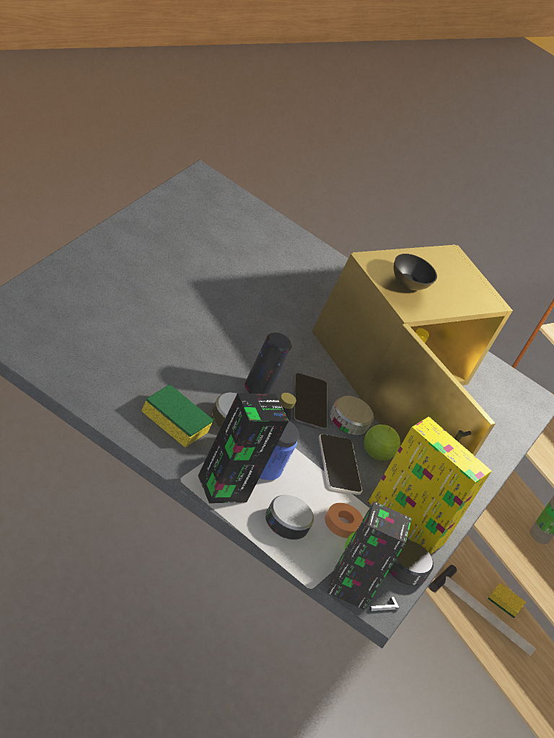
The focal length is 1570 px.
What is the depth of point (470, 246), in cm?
563.1
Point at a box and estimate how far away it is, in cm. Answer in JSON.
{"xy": [369, 555], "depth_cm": 271.0}
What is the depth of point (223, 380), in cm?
311.5
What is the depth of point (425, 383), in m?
3.068
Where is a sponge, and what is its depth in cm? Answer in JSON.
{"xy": [177, 415], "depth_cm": 293.3}
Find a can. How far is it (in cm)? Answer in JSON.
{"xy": [289, 517], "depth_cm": 284.1}
